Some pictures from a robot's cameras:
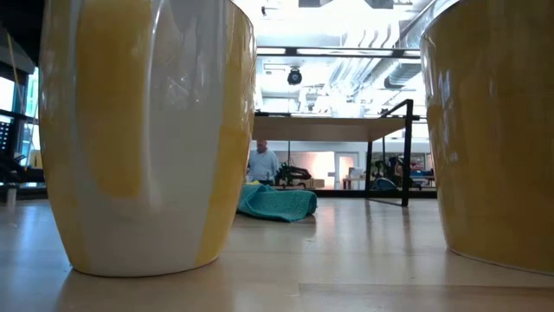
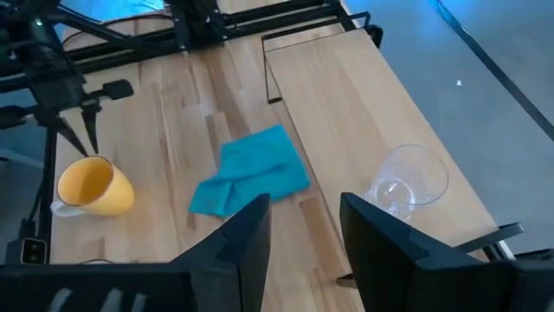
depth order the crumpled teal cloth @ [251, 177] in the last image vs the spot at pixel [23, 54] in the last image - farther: the crumpled teal cloth @ [251, 177] in the last image
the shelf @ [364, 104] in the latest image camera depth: 45.4 cm
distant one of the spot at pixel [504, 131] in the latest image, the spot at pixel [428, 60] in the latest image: the spot at pixel [428, 60] in the latest image
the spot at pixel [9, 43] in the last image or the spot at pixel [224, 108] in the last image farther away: the spot at pixel [224, 108] in the last image
